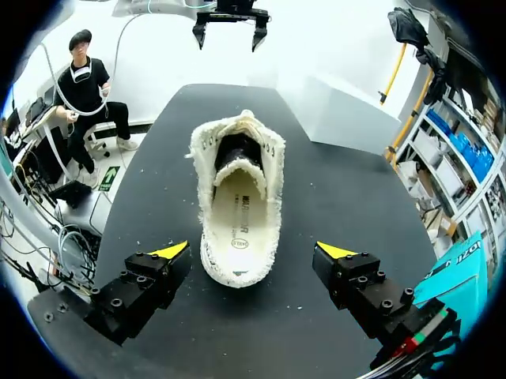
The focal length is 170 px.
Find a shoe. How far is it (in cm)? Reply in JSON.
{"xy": [238, 154], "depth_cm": 17.8}
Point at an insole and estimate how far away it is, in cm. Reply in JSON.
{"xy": [239, 212], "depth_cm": 18.8}
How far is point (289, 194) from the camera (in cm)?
25.0
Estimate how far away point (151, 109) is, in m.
1.39
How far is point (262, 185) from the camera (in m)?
0.17
